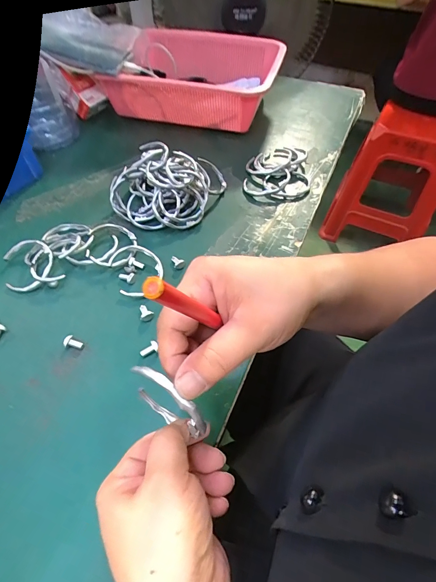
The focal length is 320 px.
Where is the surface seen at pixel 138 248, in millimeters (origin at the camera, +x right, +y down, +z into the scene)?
(-93, -49, 374)

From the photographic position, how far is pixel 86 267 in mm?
368

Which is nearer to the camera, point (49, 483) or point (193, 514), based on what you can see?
point (193, 514)

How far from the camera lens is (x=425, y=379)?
0.160 m

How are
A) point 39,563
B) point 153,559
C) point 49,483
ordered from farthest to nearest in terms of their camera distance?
point 49,483, point 39,563, point 153,559

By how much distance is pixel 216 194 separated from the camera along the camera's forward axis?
434mm

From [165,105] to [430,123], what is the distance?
3.390 feet

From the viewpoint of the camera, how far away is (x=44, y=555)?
223mm

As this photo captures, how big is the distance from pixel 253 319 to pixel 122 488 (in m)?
0.117

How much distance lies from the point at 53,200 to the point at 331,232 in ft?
3.951

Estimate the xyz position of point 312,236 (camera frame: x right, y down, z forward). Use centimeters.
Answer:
(40.0, -23.0, 136.1)

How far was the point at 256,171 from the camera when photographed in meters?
0.467

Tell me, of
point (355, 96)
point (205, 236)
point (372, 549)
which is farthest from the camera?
point (355, 96)

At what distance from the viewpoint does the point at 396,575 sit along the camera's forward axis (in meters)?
0.110

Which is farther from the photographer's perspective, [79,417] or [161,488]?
[79,417]

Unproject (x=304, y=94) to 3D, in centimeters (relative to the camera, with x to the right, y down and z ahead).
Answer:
(16.5, -37.8, 61.9)

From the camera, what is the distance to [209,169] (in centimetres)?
45.6

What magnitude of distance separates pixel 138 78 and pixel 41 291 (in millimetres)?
347

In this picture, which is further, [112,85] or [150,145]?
[112,85]

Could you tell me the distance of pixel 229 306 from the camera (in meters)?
0.184

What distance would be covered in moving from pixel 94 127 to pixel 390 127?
99.1cm

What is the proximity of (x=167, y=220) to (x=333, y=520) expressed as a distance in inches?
13.17

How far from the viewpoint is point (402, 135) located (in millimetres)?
1083
